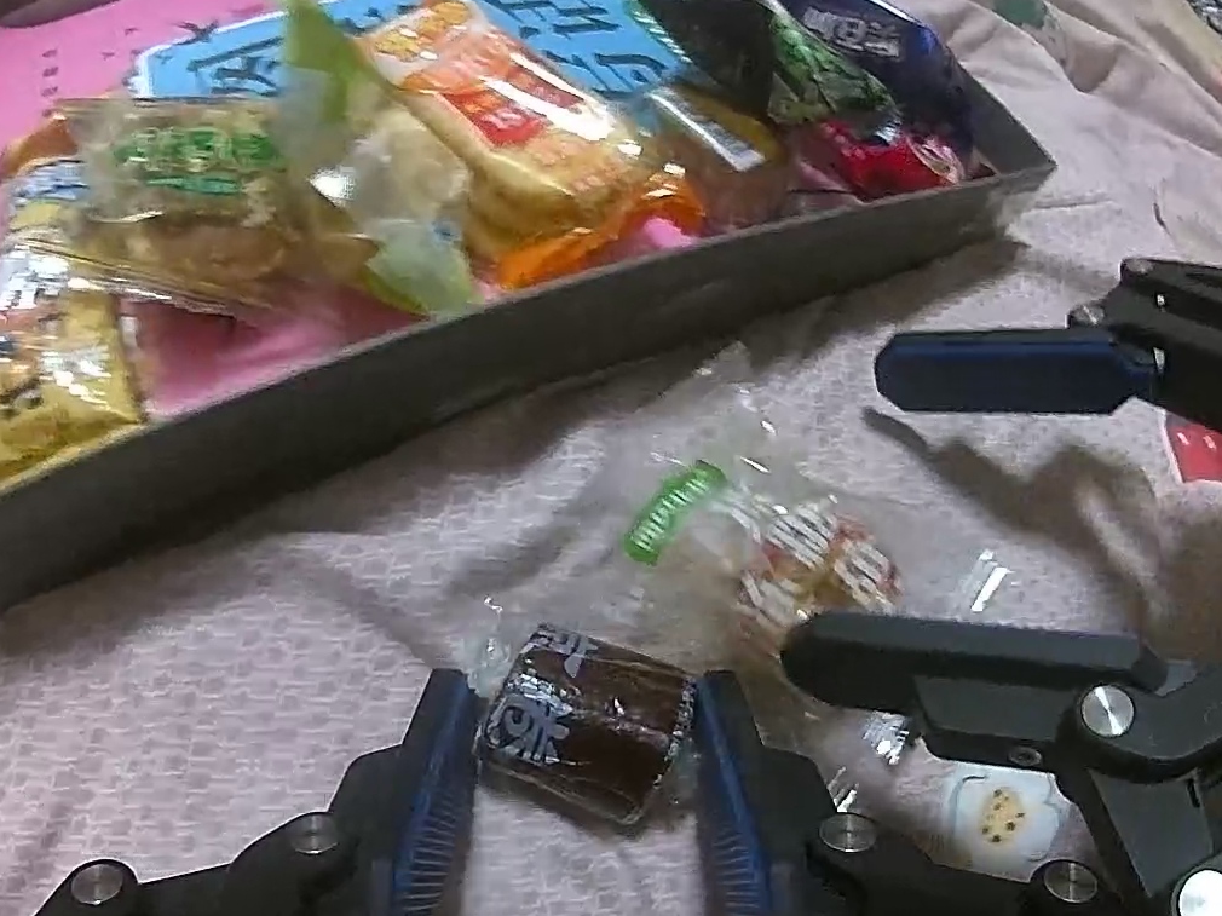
[request] Where would the dark blue packet be in the camera's coordinate system (x forward, y right, z down)? Give x, y, z in centimeters.
[reply] (17.3, 7.7, -13.7)
[request] Express the location of the dark snack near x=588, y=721 relative to the camera as a 3D vector in centimeters, with the axes being x forward, y right, z down.
[reply] (10.6, 0.0, 3.3)
